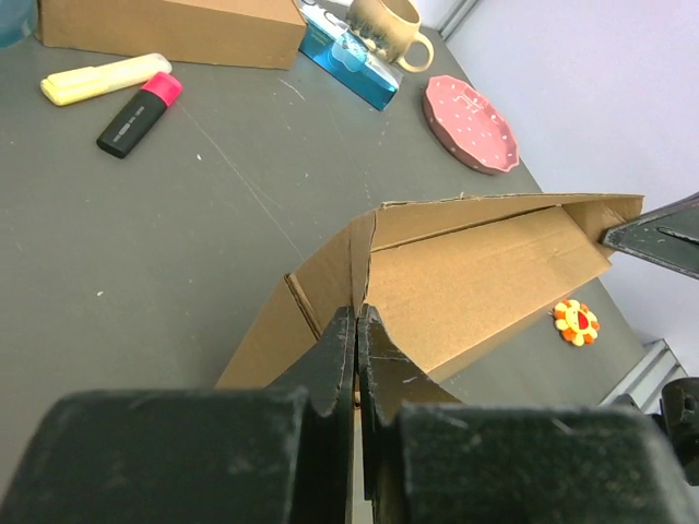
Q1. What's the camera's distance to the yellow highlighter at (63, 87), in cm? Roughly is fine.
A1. 34 cm.

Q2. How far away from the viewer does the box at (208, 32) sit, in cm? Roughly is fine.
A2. 43 cm.

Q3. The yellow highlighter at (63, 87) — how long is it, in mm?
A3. 117 mm.

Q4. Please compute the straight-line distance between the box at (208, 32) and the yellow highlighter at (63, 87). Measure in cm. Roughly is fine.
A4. 16 cm.

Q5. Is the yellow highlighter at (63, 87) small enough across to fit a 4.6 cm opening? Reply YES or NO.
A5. YES.

